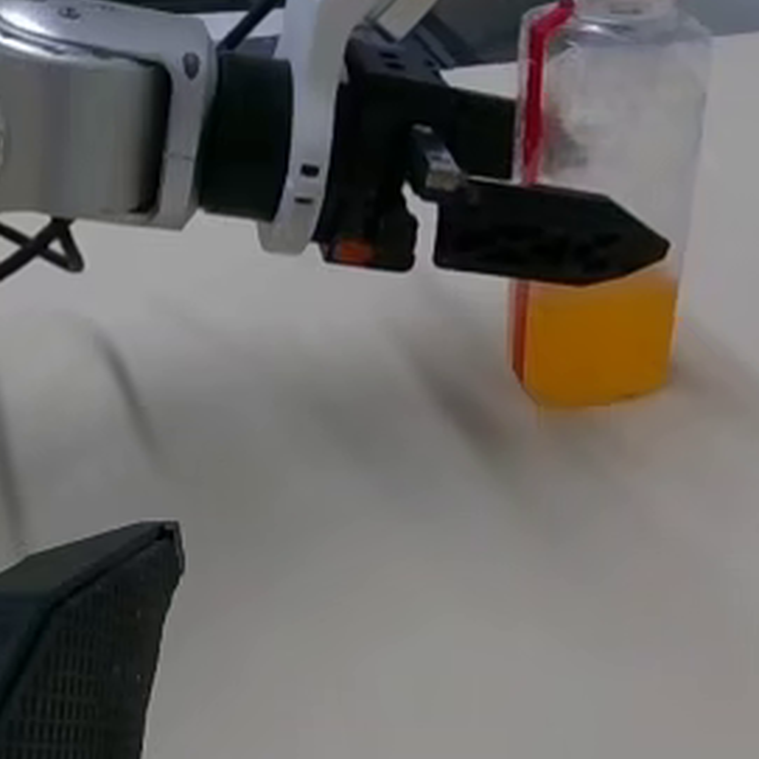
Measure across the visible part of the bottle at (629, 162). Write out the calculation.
Actual size: about 5.8 cm
Endpoints: (515, 154), (697, 168)
Apparent size = sqrt((697 - 515)^2 + (168 - 154)^2) = 183 px
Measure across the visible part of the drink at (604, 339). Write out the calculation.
Actual size: about 5.5 cm
Endpoints: (515, 349), (670, 332)
Apparent size = sqrt((670 - 515)^2 + (349 - 332)^2) = 156 px
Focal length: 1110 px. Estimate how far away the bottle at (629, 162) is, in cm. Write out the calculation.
Distance = focal length * actual size / apparent size = 1110 * 5.8 / 183 = 35.2 cm
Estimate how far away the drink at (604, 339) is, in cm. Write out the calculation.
Distance = focal length * actual size / apparent size = 1110 * 5.5 / 156 = 39.1 cm
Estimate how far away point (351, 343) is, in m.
0.423
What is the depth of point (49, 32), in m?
0.296
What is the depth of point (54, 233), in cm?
37.1
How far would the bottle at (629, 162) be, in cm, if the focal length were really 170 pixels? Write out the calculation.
Distance = focal length * actual size / apparent size = 170 * 5.8 / 183 = 5.4 cm
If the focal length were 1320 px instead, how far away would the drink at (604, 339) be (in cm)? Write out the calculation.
Distance = focal length * actual size / apparent size = 1320 * 5.5 / 156 = 46.5 cm
